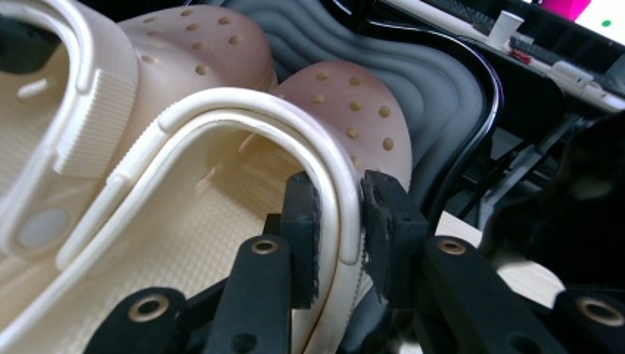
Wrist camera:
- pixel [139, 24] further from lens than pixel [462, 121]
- No.
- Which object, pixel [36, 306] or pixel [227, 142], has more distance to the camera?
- Pixel [227, 142].
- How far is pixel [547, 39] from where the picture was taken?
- 120.5 cm.
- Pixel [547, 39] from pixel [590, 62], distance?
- 16.6 cm.
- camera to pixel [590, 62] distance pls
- 114.5 cm.
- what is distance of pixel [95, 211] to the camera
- 10.0 cm.
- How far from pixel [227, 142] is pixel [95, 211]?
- 6.5 cm.
